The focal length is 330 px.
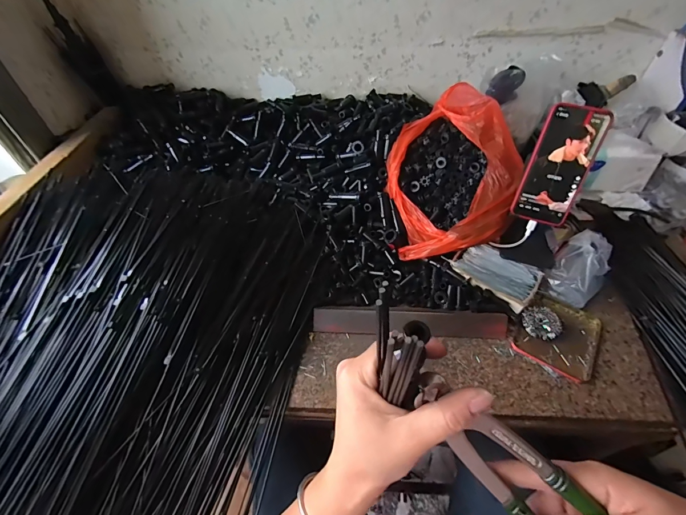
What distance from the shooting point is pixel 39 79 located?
62.7cm

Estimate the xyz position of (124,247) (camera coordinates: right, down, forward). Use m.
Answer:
(-0.314, -0.014, 0.472)

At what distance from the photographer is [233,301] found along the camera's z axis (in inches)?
18.71

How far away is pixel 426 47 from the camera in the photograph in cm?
70.4

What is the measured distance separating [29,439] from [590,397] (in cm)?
66.4

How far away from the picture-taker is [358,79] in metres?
0.754

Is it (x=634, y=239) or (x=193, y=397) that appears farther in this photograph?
(x=634, y=239)

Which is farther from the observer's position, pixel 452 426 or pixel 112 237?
pixel 112 237

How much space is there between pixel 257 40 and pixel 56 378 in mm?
697

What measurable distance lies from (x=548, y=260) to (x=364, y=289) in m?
0.297

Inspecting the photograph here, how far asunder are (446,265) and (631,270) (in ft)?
0.956

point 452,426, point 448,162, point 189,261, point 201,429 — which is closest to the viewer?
point 452,426

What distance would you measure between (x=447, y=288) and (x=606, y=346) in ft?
0.788

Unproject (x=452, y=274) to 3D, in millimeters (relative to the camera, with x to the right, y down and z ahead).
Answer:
(178, 28, 534)

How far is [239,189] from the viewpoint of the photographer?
547 mm

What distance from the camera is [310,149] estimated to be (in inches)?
27.24

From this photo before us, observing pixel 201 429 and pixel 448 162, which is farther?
pixel 448 162

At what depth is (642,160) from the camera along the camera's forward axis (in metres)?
0.628

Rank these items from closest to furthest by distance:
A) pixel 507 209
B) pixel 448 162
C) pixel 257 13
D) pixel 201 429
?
pixel 201 429 < pixel 507 209 < pixel 448 162 < pixel 257 13

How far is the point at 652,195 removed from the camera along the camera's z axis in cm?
65.1

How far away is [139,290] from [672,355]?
723mm

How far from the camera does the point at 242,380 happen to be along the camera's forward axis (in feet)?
1.428

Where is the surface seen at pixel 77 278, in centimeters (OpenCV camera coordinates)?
(-36.5, 2.9, 45.2)
